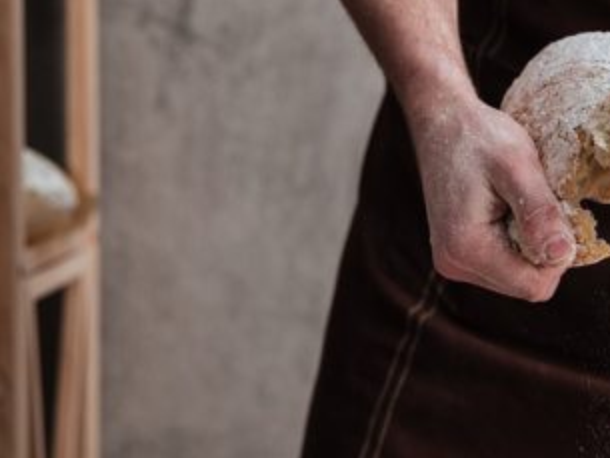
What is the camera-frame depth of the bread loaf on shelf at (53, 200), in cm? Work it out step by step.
Opposite edges: (30, 147), (35, 243)
True size across the view ≈ 9.4 cm
Apparent size = √((35 − 30)² + (243 − 147)²) = 96 px
Focal length ≈ 2710 px
Distance = focal length × true size ÷ apparent size = 2710 × 9.4 ÷ 96 = 265.4 cm
